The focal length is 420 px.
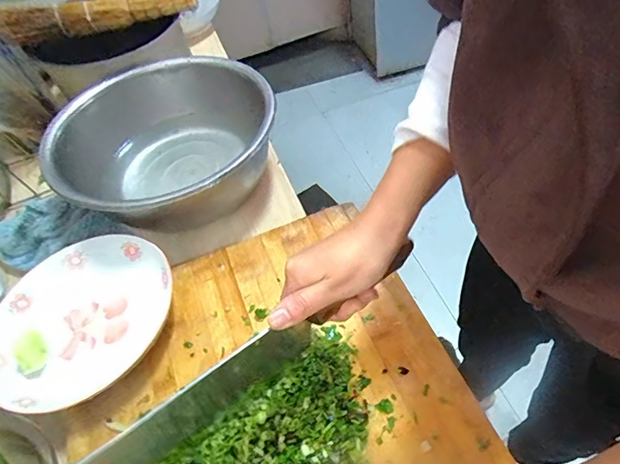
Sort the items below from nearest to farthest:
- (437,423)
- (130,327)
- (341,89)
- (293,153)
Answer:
1. (437,423)
2. (130,327)
3. (293,153)
4. (341,89)

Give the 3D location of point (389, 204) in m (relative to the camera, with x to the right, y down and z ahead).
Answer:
(0.060, -0.020, 0.312)

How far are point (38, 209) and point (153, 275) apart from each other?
0.199m

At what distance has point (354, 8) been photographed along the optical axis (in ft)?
6.411

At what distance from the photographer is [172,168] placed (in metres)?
0.637

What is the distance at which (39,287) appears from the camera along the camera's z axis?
521mm

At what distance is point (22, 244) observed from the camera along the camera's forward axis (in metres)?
0.572

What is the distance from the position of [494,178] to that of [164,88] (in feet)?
1.870

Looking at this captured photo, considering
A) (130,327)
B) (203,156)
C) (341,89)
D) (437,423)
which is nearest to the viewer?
(437,423)

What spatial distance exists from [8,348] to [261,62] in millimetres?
1665

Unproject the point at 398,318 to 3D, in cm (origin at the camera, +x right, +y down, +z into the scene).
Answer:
(9.4, 9.1, 43.2)

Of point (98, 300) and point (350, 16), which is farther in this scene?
point (350, 16)

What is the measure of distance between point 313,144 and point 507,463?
4.842 feet

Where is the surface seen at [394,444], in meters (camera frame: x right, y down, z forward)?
(0.076, 0.189, 0.362)

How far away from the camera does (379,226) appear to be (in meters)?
0.309

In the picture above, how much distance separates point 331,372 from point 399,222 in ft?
0.597

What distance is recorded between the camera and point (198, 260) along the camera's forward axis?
0.525 meters

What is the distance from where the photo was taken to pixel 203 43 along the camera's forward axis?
888mm

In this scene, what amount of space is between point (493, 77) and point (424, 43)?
194.5 centimetres

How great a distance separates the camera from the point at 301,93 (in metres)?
1.851

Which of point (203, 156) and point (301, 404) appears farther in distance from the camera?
point (203, 156)

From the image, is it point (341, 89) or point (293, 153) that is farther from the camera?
point (341, 89)

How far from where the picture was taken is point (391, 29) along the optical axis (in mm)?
1808
